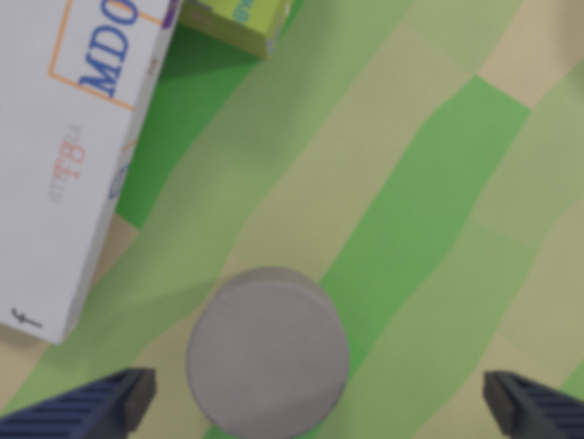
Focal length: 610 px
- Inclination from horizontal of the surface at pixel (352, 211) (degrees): 0
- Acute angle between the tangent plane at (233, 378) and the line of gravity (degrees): 90
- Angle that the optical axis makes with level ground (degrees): 86
